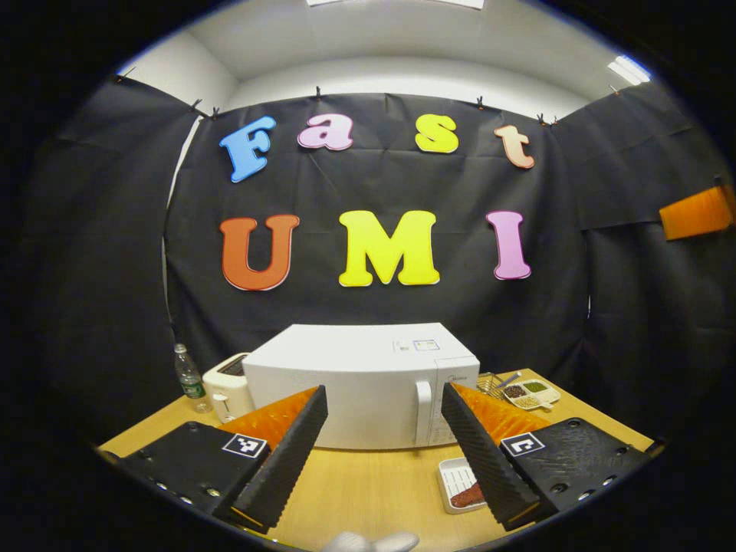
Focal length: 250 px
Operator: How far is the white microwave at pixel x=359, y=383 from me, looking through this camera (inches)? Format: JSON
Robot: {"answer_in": 13.5}
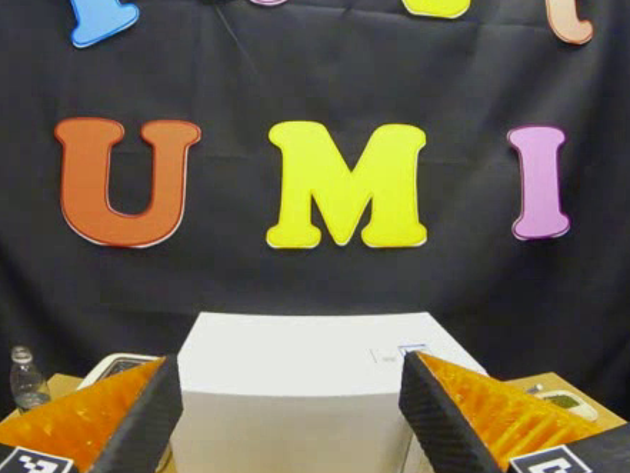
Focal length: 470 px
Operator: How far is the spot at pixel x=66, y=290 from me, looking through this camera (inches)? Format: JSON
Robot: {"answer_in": 33.4}
